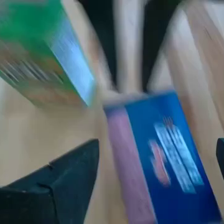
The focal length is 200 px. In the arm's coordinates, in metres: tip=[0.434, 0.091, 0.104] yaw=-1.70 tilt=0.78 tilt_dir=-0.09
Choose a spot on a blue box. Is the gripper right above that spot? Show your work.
Blue box: at (169, 155)
Where the gripper would land: (160, 146)
Gap right in the image ~ 0.005 m
Gap up in the image ~ -0.005 m
Image right, in the arm's axes = (cos(yaw), sin(yaw)) = (cos(-1.70), sin(-1.70)) = (-0.129, -0.992)
Image up, in the arm's axes = (-sin(yaw), cos(yaw)) = (0.992, -0.129)
Move = gap right * image right + gap up * image up = 0.005 * (-0.129, -0.992) + (-0.005) * (0.992, -0.129) = (-0.006, -0.004) m
Target = tip + move = (0.434, 0.091) + (-0.006, -0.004) = (0.428, 0.087) m
Length of the move = sqrt((-0.006)**2 + (-0.004)**2) = 0.007 m
Lined up (within 0.02 m)? 0.007 < 0.02, so yes
